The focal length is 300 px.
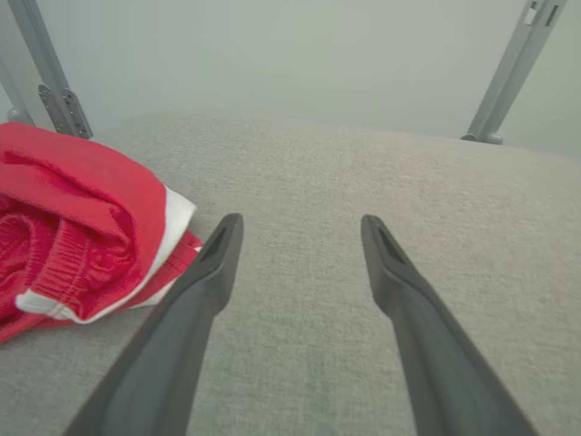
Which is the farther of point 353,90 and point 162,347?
point 353,90

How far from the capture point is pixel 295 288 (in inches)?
7.77

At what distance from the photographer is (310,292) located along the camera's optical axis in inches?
7.70

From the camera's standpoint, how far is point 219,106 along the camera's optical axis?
0.685m

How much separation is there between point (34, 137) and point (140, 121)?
207 millimetres

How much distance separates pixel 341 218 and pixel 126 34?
0.655 metres

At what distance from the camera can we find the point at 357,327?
18.0cm

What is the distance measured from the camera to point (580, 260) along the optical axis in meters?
0.221

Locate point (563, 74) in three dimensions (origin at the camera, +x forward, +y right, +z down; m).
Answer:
(0.557, 0.552, -0.290)

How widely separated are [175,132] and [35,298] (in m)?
0.263

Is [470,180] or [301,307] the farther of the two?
[470,180]

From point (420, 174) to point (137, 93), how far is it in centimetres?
67.8

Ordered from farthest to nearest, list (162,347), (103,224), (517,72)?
(517,72) → (103,224) → (162,347)

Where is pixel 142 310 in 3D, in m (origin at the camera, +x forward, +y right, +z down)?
(0.184, -0.092, 0.058)

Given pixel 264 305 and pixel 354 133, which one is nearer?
pixel 264 305

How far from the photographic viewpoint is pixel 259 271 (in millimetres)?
206

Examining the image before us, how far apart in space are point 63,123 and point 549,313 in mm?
969

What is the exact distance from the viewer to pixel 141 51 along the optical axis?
61.9 centimetres

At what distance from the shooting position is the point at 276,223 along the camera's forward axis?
23.7 cm

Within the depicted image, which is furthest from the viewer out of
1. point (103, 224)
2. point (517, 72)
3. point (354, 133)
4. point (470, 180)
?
point (517, 72)

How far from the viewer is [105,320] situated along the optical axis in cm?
18.0

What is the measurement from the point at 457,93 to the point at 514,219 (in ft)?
1.527

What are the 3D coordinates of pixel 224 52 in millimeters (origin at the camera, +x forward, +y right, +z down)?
(602, -138, -345)
